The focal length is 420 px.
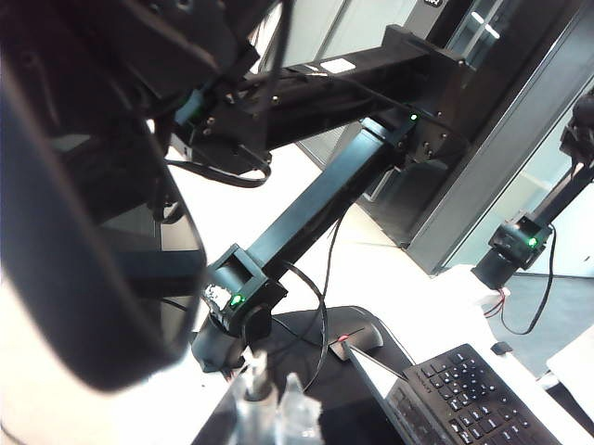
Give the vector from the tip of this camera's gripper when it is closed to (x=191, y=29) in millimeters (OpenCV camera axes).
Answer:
(-26, -98, 36)

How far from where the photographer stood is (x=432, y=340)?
2.366ft

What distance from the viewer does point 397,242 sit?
3.44 meters

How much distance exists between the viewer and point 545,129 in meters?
2.65

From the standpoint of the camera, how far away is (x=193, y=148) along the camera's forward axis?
27.1 centimetres

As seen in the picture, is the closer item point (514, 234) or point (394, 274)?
point (514, 234)

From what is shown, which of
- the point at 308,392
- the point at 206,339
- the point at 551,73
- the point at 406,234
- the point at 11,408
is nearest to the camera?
the point at 11,408

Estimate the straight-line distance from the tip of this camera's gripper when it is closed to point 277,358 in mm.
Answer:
484

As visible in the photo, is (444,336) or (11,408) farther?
(444,336)

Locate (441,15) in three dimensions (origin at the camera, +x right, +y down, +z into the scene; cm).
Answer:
(81.5, -124.8, 253.3)

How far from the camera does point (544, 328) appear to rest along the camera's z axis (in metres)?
2.61

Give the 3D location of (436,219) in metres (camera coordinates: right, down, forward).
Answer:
(0.986, -0.033, 3.157)

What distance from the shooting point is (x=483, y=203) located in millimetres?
2924

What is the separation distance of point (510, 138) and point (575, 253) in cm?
125.1

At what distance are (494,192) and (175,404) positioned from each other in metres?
2.84

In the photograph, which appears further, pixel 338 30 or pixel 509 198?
pixel 338 30

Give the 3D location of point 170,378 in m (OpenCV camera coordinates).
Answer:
(-0.149, 0.172, 0.467)

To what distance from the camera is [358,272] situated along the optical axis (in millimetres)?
2648

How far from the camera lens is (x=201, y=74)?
135 millimetres

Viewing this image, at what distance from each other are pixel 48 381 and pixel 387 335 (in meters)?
0.50

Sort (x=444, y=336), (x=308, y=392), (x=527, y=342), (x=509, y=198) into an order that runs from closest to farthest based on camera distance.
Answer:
1. (x=308, y=392)
2. (x=444, y=336)
3. (x=527, y=342)
4. (x=509, y=198)

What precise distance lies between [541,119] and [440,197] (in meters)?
0.84

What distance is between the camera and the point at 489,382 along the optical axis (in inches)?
25.26

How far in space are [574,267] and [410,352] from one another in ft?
11.05

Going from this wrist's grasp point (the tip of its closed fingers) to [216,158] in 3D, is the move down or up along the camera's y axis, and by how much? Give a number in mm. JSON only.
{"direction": "up", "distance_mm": 81}

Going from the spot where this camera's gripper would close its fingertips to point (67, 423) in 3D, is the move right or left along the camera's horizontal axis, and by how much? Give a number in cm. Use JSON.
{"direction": "left", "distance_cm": 20.4}

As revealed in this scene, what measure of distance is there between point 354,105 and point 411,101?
78 mm
